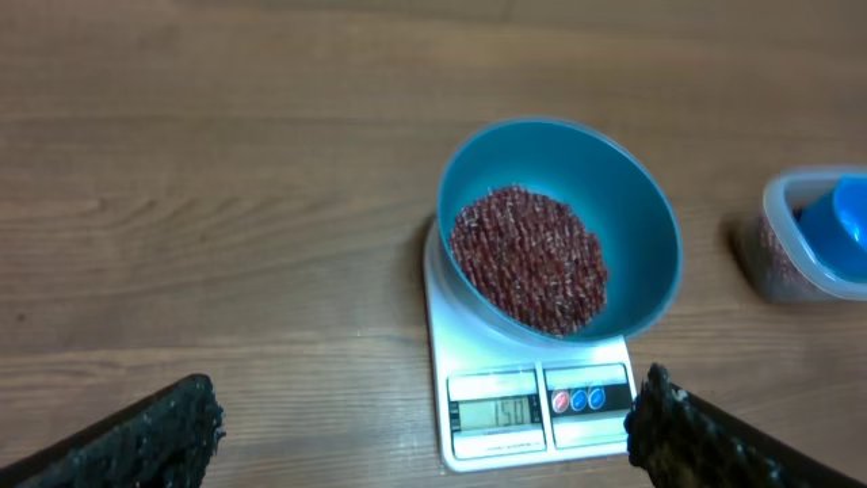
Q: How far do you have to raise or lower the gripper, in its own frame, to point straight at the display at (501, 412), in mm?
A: Down: 171 mm.
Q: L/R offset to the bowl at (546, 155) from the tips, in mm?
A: Right: 88 mm.
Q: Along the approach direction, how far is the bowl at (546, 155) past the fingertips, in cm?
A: 27.4 cm.
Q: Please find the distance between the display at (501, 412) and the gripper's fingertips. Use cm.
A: 23.6 cm.
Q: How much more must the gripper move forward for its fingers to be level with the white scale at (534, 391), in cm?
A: 16.9 cm.
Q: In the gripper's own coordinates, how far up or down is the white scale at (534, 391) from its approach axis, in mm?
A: Down: 163 mm.
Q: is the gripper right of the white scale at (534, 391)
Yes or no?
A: No.
